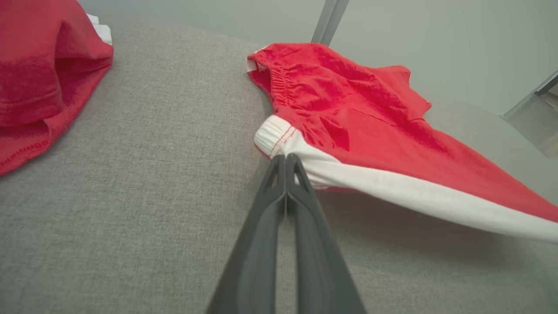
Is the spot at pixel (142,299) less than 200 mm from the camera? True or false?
True
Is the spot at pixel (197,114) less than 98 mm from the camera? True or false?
False
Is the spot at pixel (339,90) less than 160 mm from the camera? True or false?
False
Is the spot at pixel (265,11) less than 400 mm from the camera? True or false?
False
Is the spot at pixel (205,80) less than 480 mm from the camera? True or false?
True
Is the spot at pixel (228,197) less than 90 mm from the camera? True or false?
False
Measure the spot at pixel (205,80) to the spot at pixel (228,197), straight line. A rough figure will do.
148 mm
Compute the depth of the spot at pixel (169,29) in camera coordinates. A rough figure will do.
315 mm
